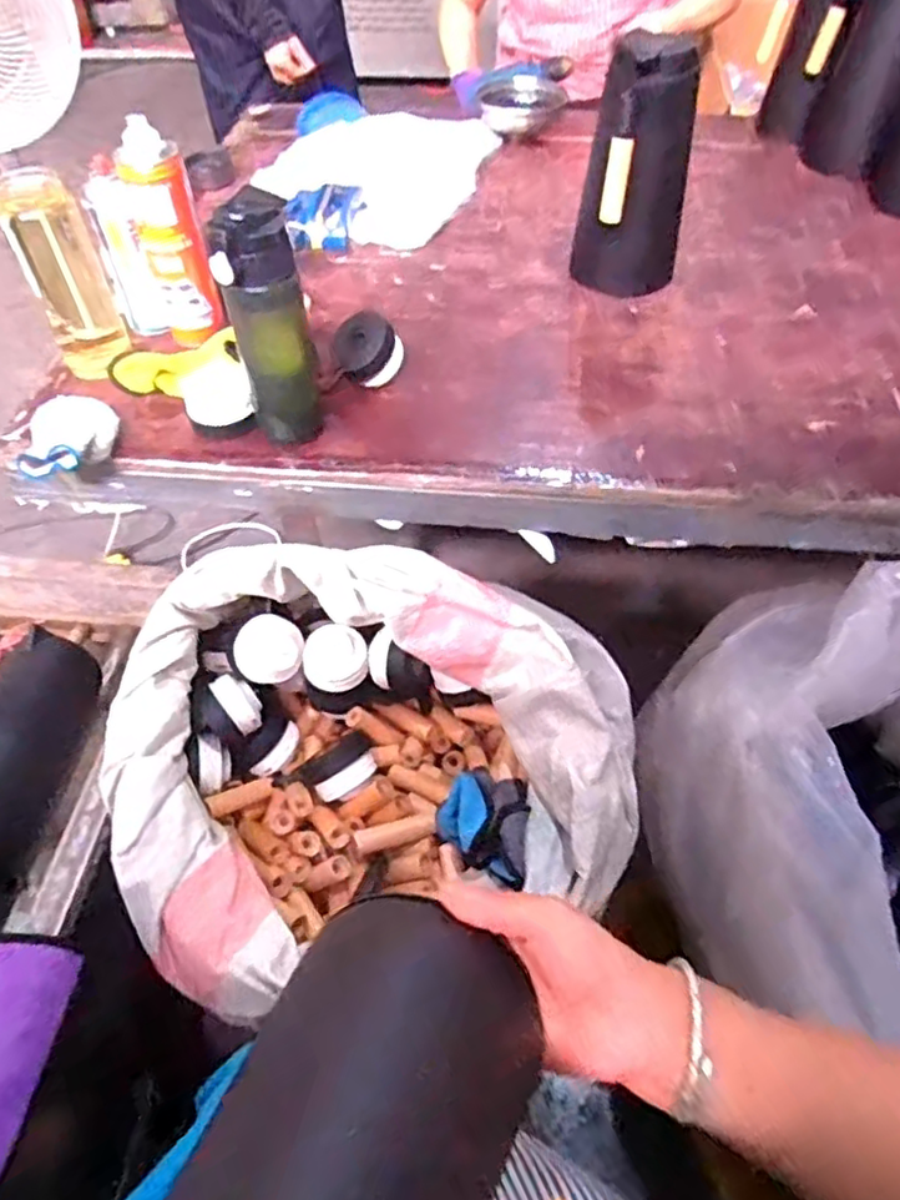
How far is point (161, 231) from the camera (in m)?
0.781
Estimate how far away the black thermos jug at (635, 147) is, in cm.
85.6
